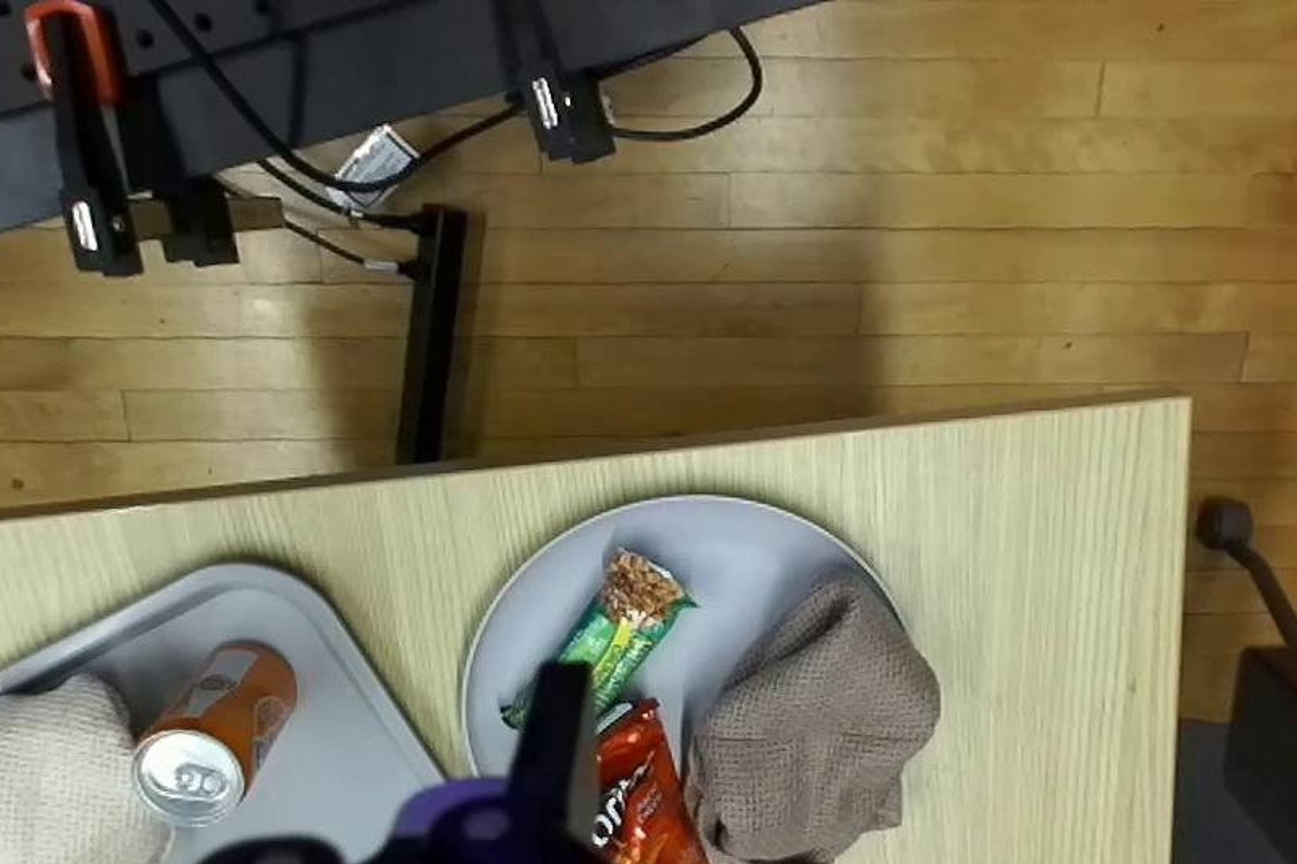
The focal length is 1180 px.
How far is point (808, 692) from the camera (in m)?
0.626
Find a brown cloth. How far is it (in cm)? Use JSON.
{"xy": [821, 721], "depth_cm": 64.1}
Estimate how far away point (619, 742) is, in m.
0.654
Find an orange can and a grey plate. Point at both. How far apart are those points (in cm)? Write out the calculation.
Orange can: at (204, 745), depth ≈ 57.0 cm
Grey plate: at (750, 554), depth ≈ 66.4 cm
Gap across the image ≈ 28.4 cm
Depth gap = 66.4 - 57.0 = 9.4 cm
Distance = √(gap across the image² + depth gap²) = √(28.4² + 9.4²) = 29.9 cm
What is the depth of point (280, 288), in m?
1.307
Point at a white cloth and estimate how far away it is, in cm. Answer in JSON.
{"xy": [60, 845], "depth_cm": 62.0}
